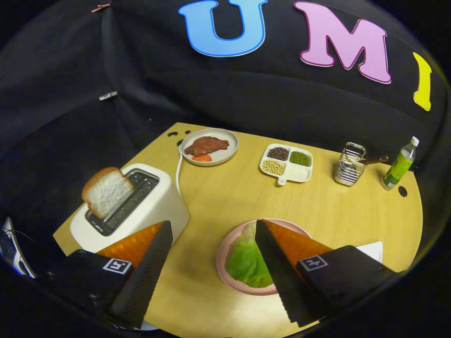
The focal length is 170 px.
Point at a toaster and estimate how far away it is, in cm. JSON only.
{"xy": [154, 205], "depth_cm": 24.0}
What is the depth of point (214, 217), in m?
0.381
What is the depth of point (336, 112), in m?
0.483
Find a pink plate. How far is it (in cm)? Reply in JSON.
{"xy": [237, 285], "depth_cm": 22.3}
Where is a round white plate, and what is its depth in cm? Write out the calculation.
Pixel: (221, 156)
Opposite edges: (179, 147), (237, 147)
Size in the image = 237 - 179 = 58 px
Physical size ≈ 21.0 cm
Distance = focal length * physical size / size in the image = 170 * 21.0 / 58 = 61.6 cm
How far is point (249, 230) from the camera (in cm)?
32.5
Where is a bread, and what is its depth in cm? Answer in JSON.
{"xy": [109, 187], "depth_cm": 23.4}
